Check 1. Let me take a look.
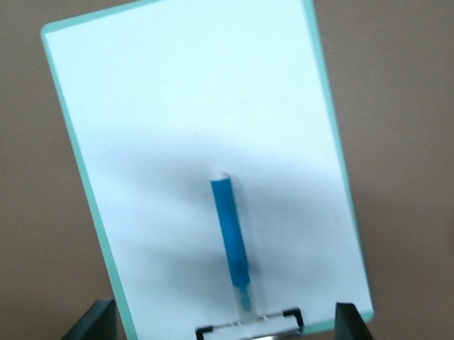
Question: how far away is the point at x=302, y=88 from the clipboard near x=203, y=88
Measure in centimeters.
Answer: 8.2

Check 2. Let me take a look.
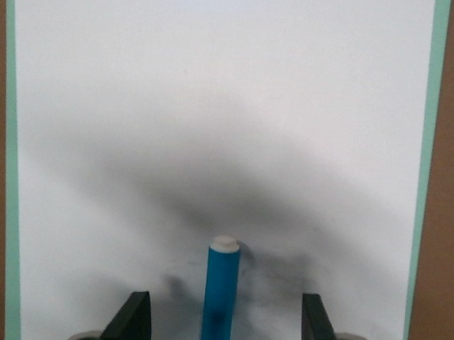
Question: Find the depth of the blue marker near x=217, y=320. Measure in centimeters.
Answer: 19.0

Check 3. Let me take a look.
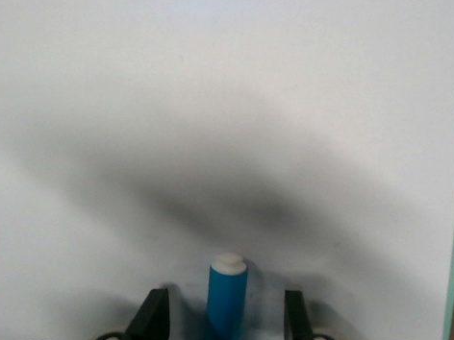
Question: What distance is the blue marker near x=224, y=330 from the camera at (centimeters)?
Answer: 15.9

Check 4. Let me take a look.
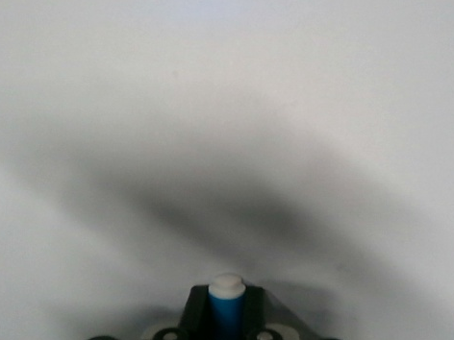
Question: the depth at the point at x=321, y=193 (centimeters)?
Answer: 15.3

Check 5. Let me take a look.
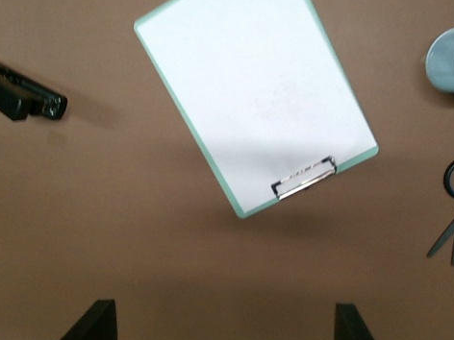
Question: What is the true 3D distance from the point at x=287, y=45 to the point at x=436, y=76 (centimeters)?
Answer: 19.3

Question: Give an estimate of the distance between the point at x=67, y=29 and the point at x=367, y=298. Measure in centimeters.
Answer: 58.2

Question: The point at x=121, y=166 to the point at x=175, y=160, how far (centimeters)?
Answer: 8.2

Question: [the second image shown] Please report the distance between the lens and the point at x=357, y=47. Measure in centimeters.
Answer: 18.6

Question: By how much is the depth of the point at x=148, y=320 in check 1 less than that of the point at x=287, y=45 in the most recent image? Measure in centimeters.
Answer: 15.1

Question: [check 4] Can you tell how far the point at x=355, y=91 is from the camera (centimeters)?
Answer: 14.9

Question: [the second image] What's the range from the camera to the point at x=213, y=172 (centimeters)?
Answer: 19.6

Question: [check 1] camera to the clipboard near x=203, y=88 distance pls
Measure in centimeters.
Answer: 31.2

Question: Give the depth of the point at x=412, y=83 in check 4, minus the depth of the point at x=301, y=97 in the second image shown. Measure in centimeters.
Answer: -4.2

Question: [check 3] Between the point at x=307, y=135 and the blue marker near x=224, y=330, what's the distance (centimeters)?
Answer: 9.1

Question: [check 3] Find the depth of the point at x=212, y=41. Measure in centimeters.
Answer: 15.9

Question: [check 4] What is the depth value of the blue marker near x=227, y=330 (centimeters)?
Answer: 14.8

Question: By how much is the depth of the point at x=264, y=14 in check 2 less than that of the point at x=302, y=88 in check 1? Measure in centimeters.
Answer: 11.6

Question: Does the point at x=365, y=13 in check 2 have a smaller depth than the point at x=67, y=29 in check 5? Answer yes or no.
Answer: Yes

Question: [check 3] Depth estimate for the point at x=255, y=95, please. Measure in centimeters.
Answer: 16.0

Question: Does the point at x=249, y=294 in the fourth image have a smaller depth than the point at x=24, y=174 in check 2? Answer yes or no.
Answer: Yes

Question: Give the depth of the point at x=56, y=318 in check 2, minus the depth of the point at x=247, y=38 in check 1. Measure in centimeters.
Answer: -9.5

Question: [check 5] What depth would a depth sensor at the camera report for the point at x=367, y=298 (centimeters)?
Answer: 55.1

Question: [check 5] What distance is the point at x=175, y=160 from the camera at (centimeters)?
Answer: 54.6

